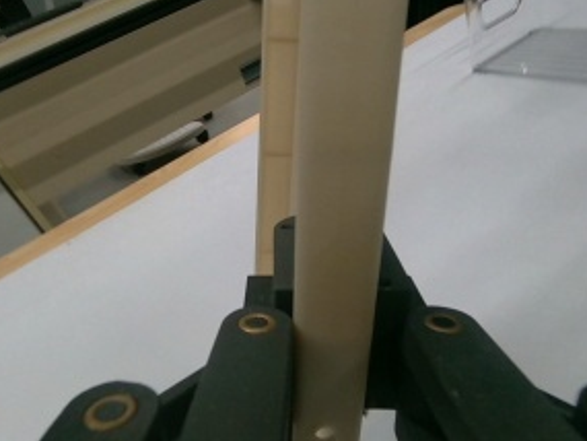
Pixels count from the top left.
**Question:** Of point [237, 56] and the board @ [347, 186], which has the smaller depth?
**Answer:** board @ [347, 186]

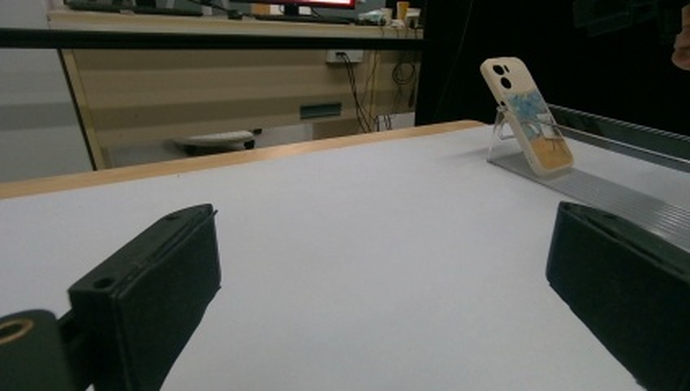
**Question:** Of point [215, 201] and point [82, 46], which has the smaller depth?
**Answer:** point [215, 201]

